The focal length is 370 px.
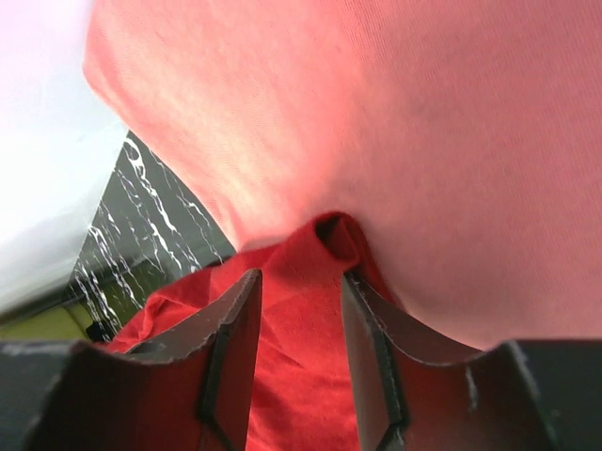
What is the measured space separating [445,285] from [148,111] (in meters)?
0.163

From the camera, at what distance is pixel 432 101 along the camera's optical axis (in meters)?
0.101

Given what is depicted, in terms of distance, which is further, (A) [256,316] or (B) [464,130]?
(A) [256,316]

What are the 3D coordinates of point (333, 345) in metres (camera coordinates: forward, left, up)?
(0.182, -0.014, -0.057)

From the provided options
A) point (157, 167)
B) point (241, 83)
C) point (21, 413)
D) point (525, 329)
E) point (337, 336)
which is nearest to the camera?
point (21, 413)

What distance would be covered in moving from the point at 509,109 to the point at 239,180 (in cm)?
12.4

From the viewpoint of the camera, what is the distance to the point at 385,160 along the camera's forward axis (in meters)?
0.118

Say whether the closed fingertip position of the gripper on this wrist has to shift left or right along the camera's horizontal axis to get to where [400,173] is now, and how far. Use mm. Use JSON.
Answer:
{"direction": "right", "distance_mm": 32}

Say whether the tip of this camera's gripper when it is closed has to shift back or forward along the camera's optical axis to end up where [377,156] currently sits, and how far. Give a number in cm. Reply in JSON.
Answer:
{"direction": "back", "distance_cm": 3.0}

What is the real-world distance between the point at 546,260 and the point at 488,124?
39 mm

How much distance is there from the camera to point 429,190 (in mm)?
111

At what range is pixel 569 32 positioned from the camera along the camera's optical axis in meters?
0.076

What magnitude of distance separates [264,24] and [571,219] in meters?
0.111

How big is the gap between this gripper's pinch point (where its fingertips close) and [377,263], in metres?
0.032

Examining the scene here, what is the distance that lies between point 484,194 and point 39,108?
10.16 inches

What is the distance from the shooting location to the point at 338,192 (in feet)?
0.452

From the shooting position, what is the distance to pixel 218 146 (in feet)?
0.580

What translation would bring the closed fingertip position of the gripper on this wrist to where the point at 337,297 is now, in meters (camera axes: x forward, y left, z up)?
(0.013, -0.016, -0.010)

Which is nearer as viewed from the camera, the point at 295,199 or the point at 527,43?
the point at 527,43

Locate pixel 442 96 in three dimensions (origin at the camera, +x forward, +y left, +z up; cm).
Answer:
(9.8, -3.7, 3.6)

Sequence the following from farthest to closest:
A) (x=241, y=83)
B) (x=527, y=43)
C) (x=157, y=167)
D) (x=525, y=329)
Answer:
1. (x=157, y=167)
2. (x=241, y=83)
3. (x=525, y=329)
4. (x=527, y=43)

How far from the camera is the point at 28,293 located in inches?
25.11

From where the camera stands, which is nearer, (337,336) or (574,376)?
(574,376)

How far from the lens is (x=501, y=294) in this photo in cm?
10.8

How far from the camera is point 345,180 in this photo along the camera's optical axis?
0.436 feet

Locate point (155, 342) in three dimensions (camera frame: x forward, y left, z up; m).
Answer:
(0.078, 0.032, -0.024)

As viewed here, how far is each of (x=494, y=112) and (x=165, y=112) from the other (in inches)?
5.95
